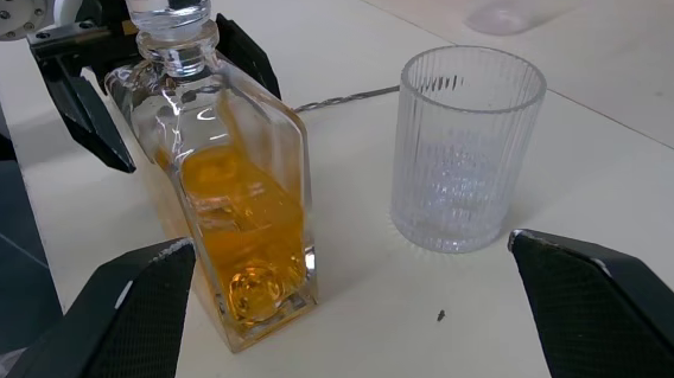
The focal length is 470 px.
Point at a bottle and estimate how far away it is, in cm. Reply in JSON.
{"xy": [229, 145], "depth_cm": 16.6}
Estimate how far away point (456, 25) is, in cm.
47.5
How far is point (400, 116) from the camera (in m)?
0.239
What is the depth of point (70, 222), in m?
0.295
